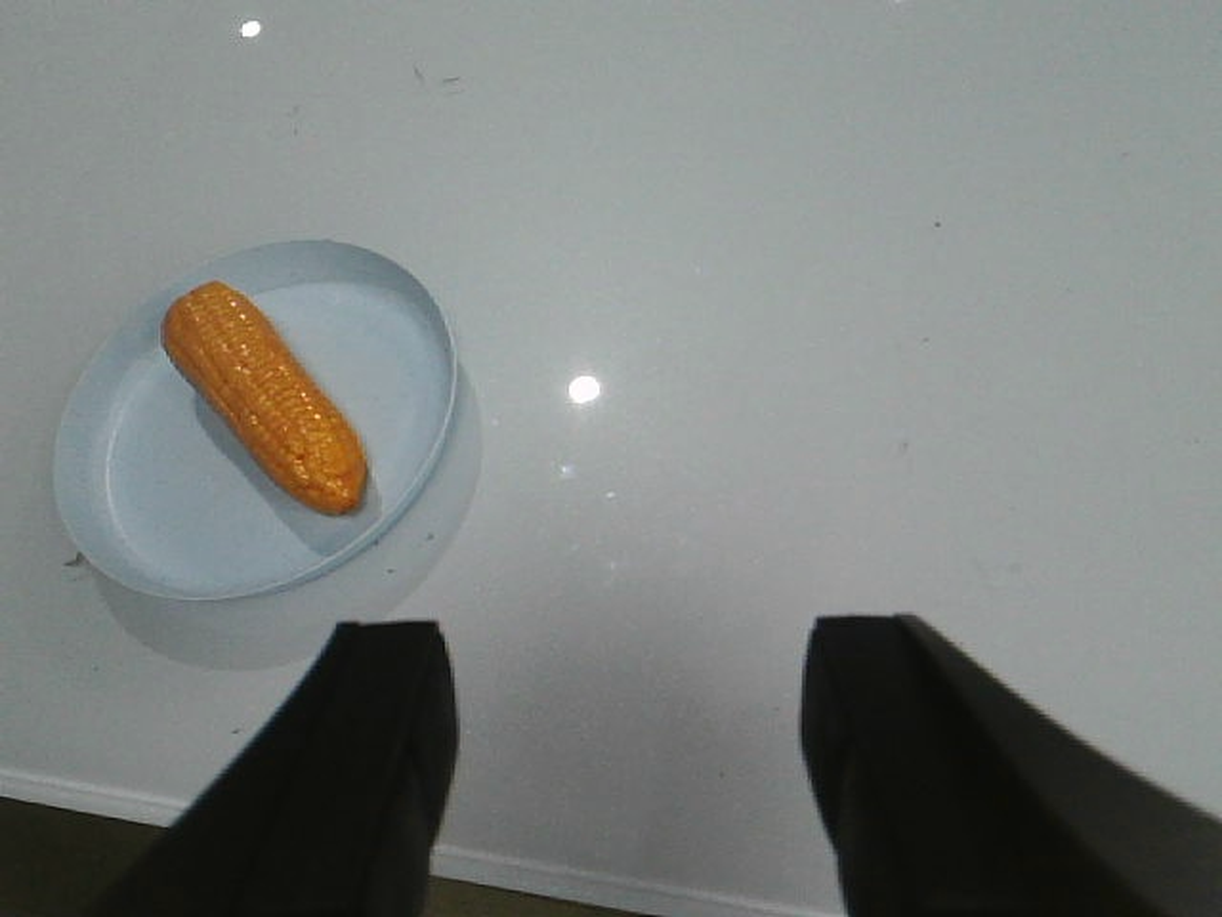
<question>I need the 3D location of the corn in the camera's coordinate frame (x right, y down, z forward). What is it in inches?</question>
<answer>(-6.6, -1.6, 16.0)</answer>
